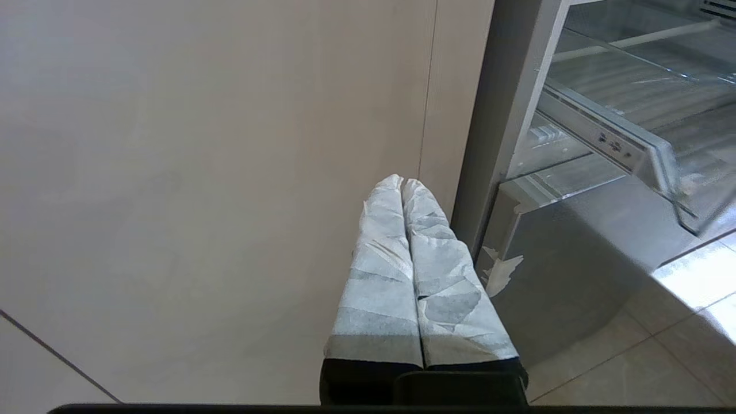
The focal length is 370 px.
Query: Not the pixel distance, the real one: how far is the point at x=626, y=187 from the point at x=326, y=246? Use centimeters.
Result: roughly 44.3 centimetres
Query: How far away does the point at x=92, y=41 sit from the point where this was shot? Use centimeters.
Result: That's 23.6 centimetres.
Query: What distance separates the point at x=286, y=330 from the camera? Use centimeters.
Result: I'd estimate 55.5 centimetres.
